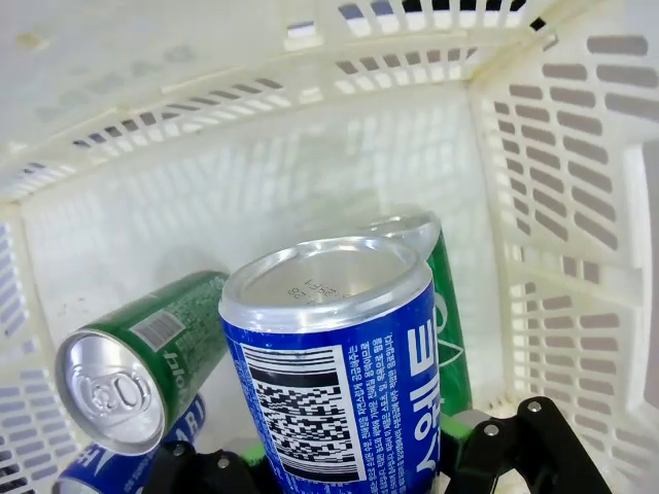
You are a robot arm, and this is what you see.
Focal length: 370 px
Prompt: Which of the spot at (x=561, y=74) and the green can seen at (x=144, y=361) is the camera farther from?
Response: the spot at (x=561, y=74)

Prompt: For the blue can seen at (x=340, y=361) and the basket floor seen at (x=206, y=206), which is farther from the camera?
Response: the basket floor

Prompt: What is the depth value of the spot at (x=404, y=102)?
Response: approximately 226 mm

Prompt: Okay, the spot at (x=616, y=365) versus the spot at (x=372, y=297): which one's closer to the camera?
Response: the spot at (x=372, y=297)

